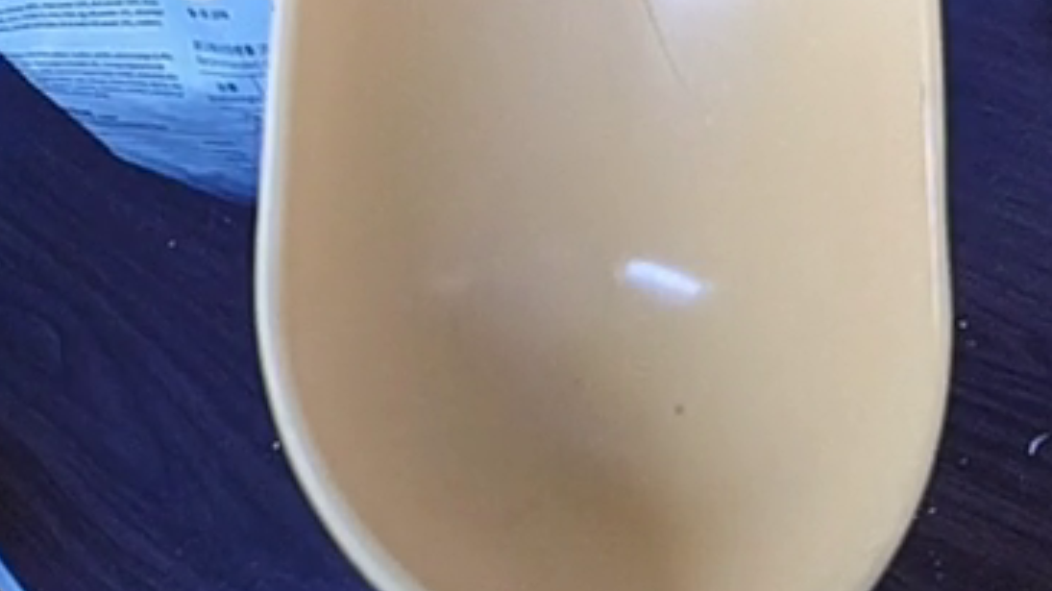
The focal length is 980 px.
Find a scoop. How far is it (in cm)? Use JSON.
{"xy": [606, 258], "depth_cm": 9.3}
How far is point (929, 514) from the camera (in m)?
0.289
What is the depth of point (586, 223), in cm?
9.2
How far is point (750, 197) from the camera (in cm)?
9.1
